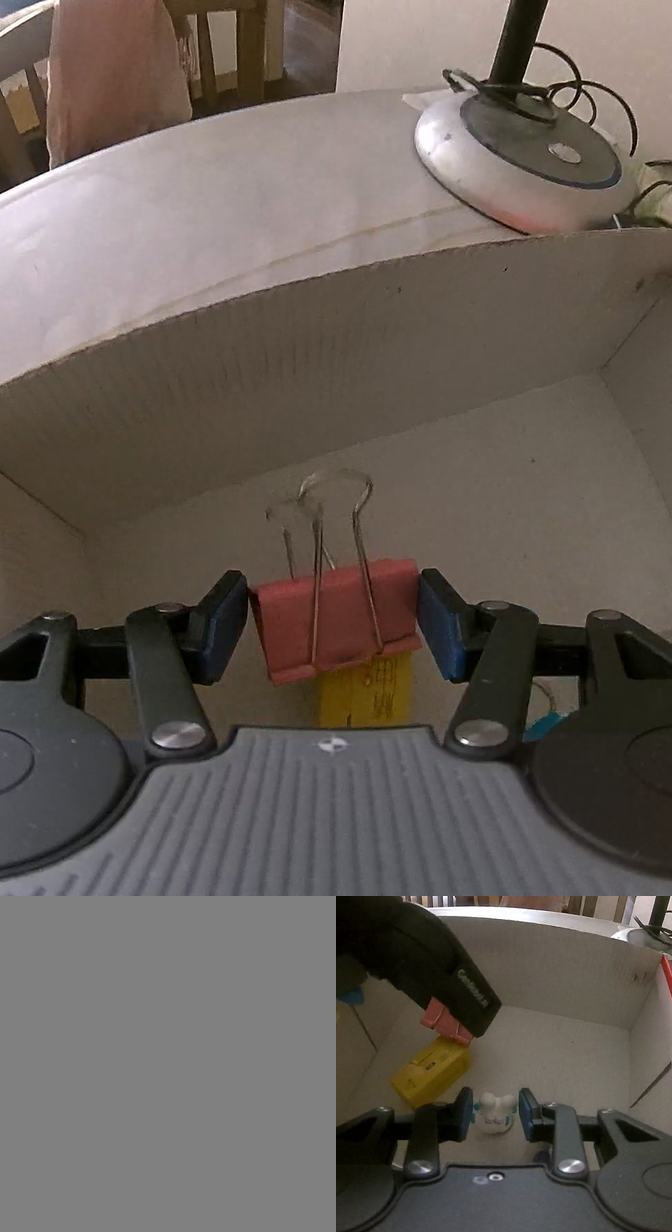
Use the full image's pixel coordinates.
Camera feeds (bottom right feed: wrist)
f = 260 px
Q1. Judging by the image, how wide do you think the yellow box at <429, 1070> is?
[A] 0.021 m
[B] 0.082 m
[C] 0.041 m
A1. C

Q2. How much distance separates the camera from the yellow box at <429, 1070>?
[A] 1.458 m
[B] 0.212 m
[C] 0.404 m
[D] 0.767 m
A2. B

